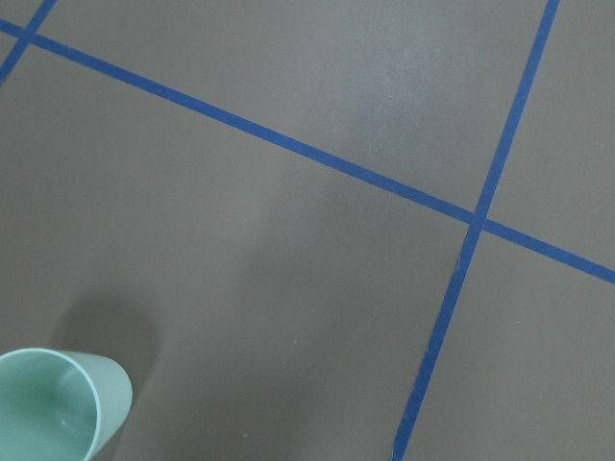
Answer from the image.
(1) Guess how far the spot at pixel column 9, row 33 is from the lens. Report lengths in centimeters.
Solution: roughly 37.3 cm
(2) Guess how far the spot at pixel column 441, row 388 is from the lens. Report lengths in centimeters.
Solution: roughly 33.0 cm
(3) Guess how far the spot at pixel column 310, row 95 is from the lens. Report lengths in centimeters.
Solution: roughly 37.3 cm
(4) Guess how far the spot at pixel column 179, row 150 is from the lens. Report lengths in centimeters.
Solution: roughly 35.8 cm
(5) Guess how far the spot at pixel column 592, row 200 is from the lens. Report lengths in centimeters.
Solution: roughly 36.5 cm
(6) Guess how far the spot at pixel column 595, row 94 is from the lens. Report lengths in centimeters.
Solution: roughly 38.5 cm
